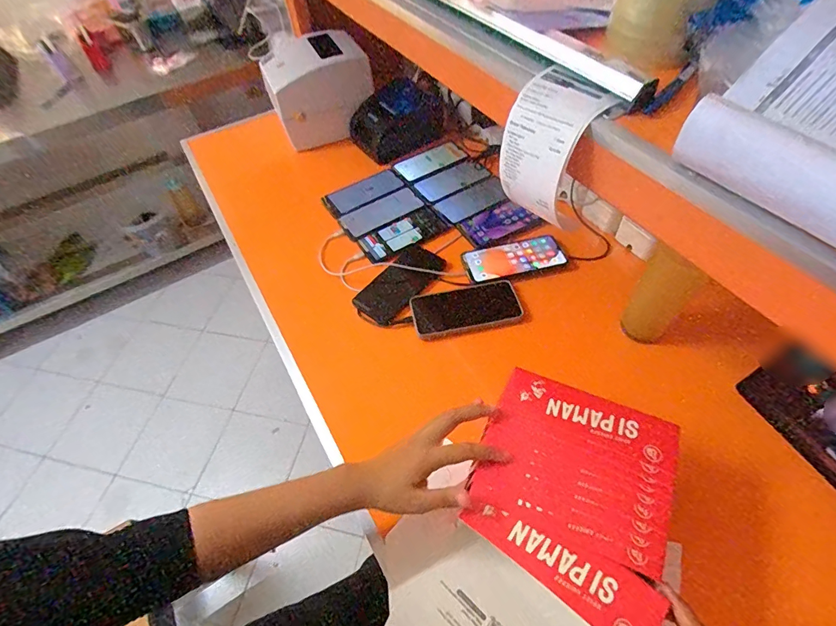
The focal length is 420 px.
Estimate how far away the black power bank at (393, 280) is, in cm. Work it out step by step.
Edge pixels: (429, 251), (365, 319)
Real size across the line of sight ≈ 16.0 cm
Size in the image = √((429 − 365)² + (319 − 251)²) = 93 px
Depth = focal length × real size / size in the image = 420 × 16.0 / 93 = 72.3 cm
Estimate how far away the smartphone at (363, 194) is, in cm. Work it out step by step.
Edge pixels: (327, 210), (397, 176)
Real size across the line of sight ≈ 15.9 cm
Size in the image = √((397 − 327)² + (210 − 176)²) = 78 px
Depth = focal length × real size / size in the image = 420 × 15.9 / 78 = 85.6 cm
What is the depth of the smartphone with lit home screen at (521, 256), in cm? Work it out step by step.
Edge pixels: (465, 269), (562, 249)
Real size across the line of sight ≈ 17.2 cm
Size in the image = √((562 − 465)² + (269 − 249)²) = 99 px
Depth = focal length × real size / size in the image = 420 × 17.2 / 99 = 73.0 cm
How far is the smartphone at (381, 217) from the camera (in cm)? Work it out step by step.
Edge pixels: (343, 231), (415, 195)
Real size across the line of sight ≈ 15.7 cm
Size in the image = √((415 − 343)² + (231 − 195)²) = 80 px
Depth = focal length × real size / size in the image = 420 × 15.7 / 80 = 82.4 cm
